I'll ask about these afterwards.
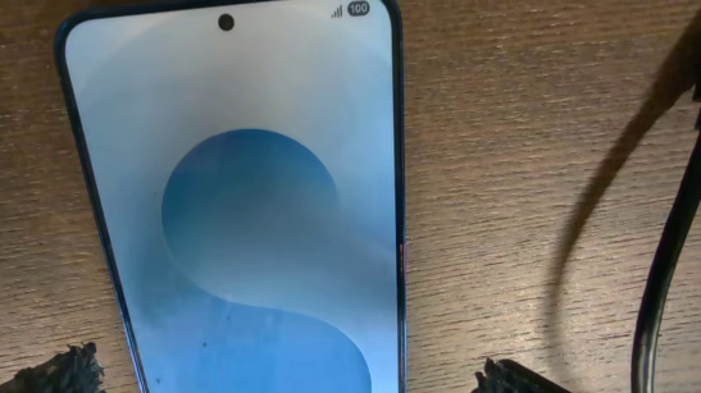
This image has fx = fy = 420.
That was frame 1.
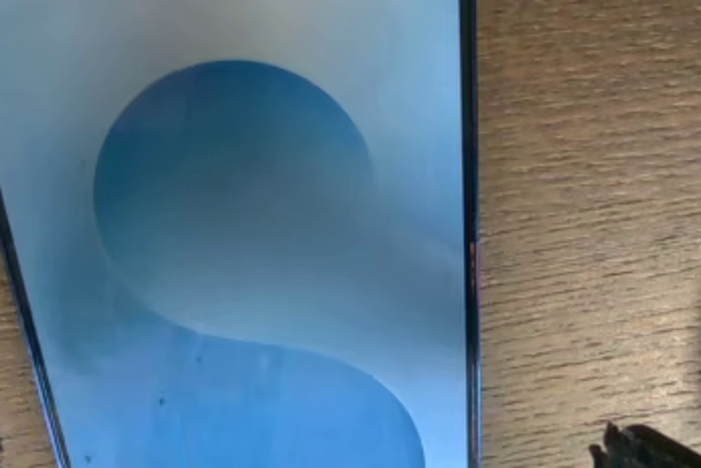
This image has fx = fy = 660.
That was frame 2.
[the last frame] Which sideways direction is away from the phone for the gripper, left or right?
Right.
